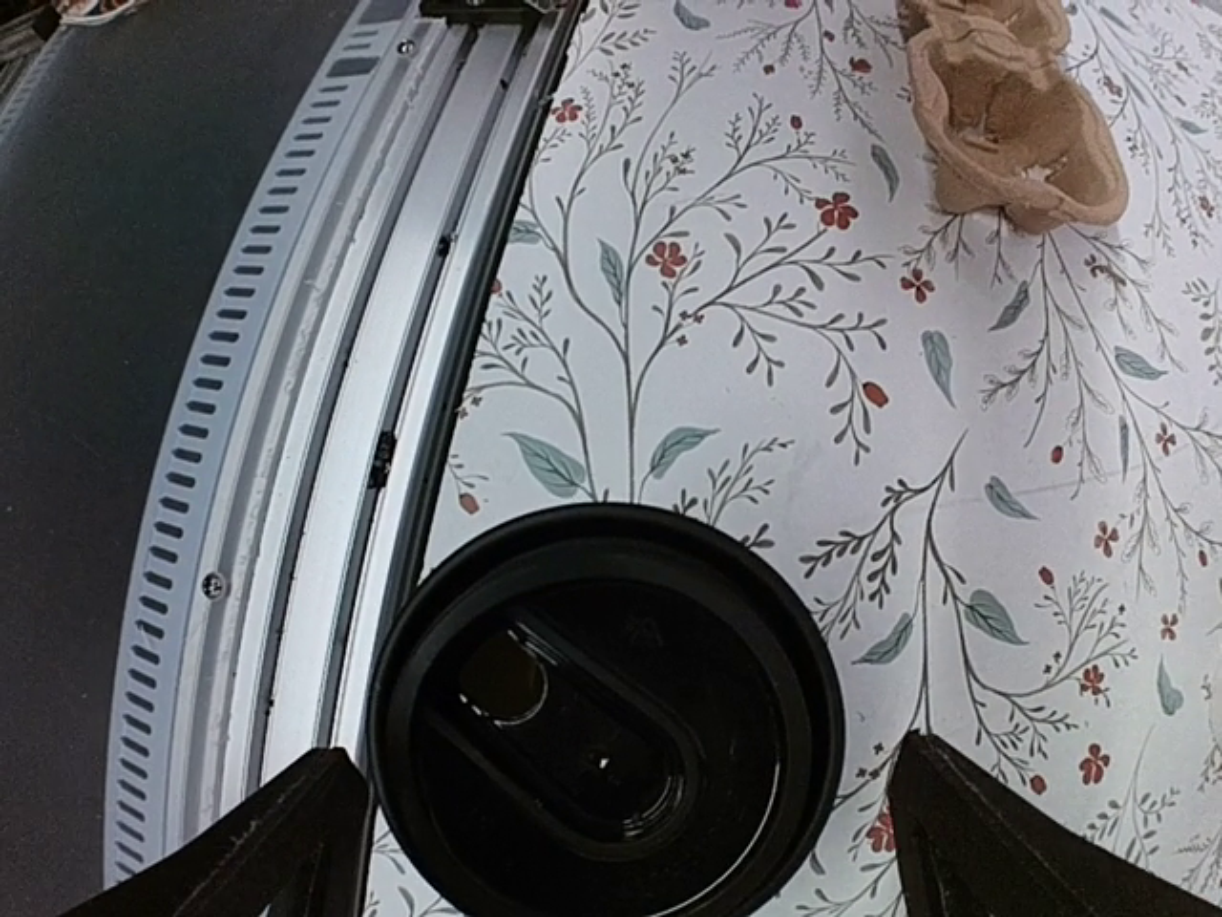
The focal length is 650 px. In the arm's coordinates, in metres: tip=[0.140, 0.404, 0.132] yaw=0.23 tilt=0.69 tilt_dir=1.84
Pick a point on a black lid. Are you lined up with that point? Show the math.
Black lid: at (608, 616)
Going straight down, the gripper lands at: (635, 695)
Gap right in the picture ≈ -0.003 m
Gap up in the picture ≈ 0.027 m
Picture right, in the arm's axes = (cos(yaw), sin(yaw)) = (cos(0.23), sin(0.23)) = (0.974, 0.228)
Picture up, in the arm's axes = (-sin(yaw), cos(yaw)) = (-0.228, 0.974)
Move = gap right * picture right + gap up * picture up = -0.003 * (0.974, 0.228) + 0.027 * (-0.228, 0.974) = (-0.009, 0.026) m
Target = tip + move = (0.140, 0.404) + (-0.009, 0.026) = (0.131, 0.430) m
Distance to move = sqrt((-0.009)^2 + 0.026^2) = 0.028 m
Lined up (within 0.02 m)? 0.028 >= 0.02, so no
